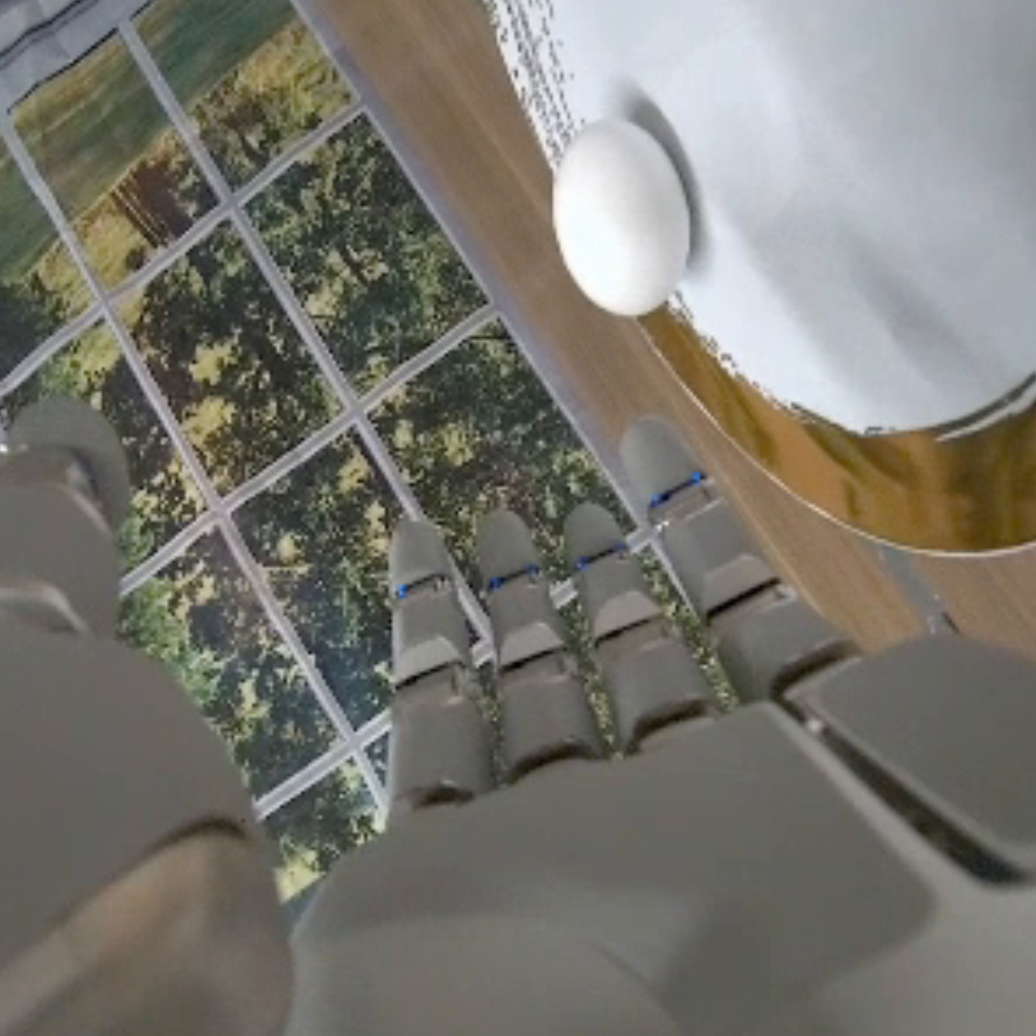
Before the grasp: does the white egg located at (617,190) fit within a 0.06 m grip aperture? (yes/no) Yes.
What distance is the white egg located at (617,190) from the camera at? 9.9 in.
